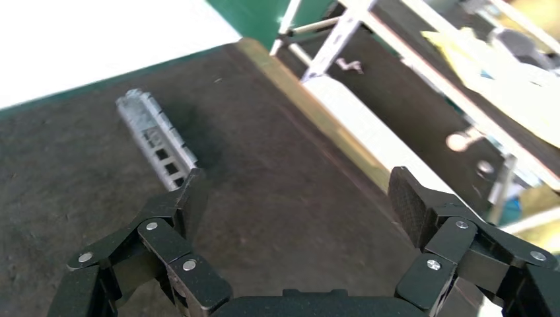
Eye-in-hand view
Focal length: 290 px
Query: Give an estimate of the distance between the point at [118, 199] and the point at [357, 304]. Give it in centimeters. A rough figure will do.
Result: Best guess: 26 cm.
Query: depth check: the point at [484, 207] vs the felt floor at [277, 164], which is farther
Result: The point at [484, 207] is further away.
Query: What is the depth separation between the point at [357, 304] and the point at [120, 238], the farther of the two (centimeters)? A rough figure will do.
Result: by 3 cm
